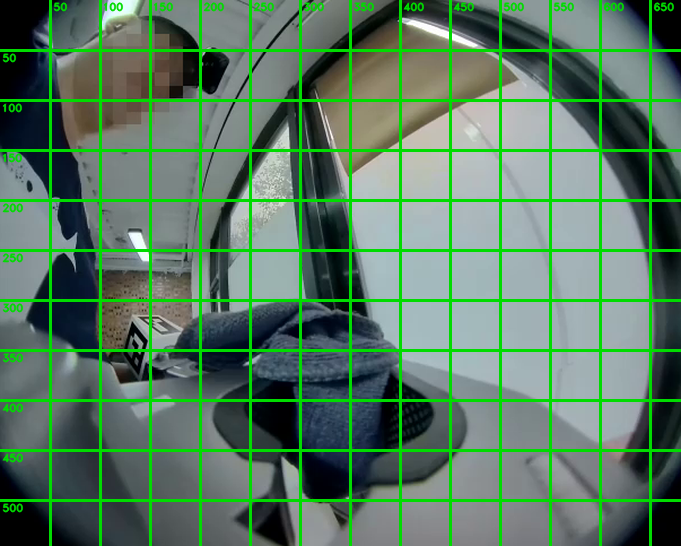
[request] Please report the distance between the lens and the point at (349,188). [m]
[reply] Approximately 0.51 m.
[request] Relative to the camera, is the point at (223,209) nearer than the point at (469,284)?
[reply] No.
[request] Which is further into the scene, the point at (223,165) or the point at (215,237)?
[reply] The point at (215,237).
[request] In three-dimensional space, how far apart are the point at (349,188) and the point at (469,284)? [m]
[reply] Approximately 0.43 m.
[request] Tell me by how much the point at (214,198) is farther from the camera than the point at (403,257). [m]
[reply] Approximately 1.25 m.
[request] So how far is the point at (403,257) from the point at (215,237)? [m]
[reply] Approximately 2.84 m.
